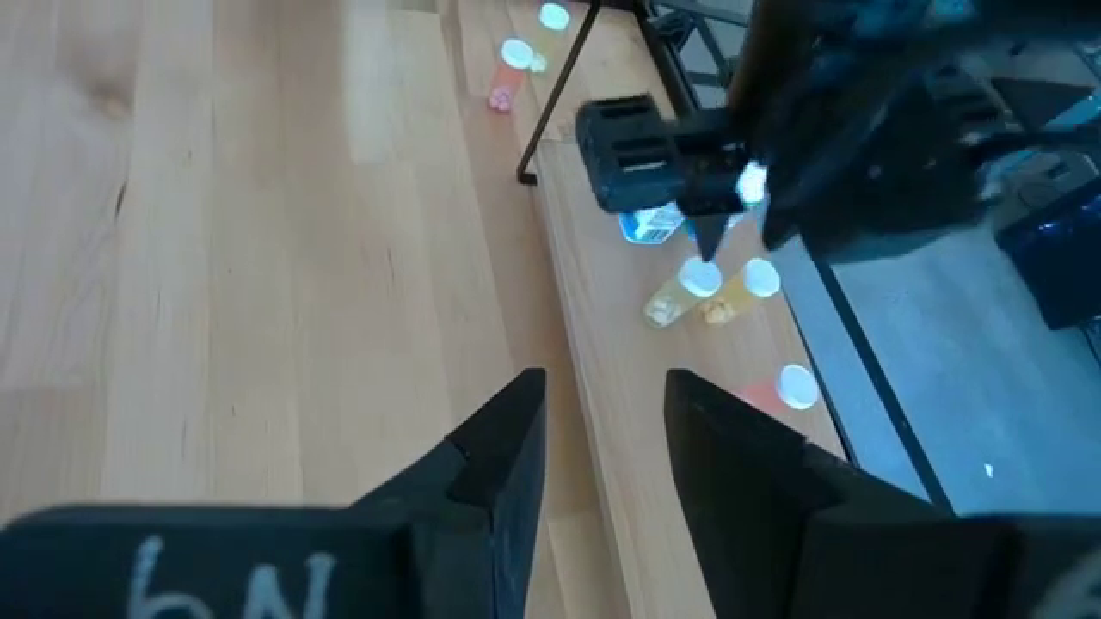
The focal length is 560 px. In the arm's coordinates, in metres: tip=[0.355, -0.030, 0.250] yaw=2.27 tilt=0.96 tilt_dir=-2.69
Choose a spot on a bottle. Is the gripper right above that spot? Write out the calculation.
Bottle: at (652, 226)
Where the gripper would land: (425, 561)
Offset right in the picture ≈ 0.130 m
Offset up in the picture ≈ 0.221 m
Picture right, in the arm's axes = (cos(yaw), sin(yaw)) = (cos(2.27), sin(2.27)) = (-0.644, 0.765)
Picture up, in the arm's axes = (-sin(yaw), cos(yaw)) = (-0.765, -0.644)
Move = offset right × picture right + offset up × picture up = 0.130 × (-0.644, 0.765) + 0.221 × (-0.765, -0.644) = (-0.253, -0.043) m
Target = tip + move = (0.355, -0.030) + (-0.253, -0.043) = (0.102, -0.073) m
Length of the move = √((-0.253)² + (-0.043)²) = 0.257 m
Lined up (within 0.02 m)? 0.257 ≥ 0.02, so no
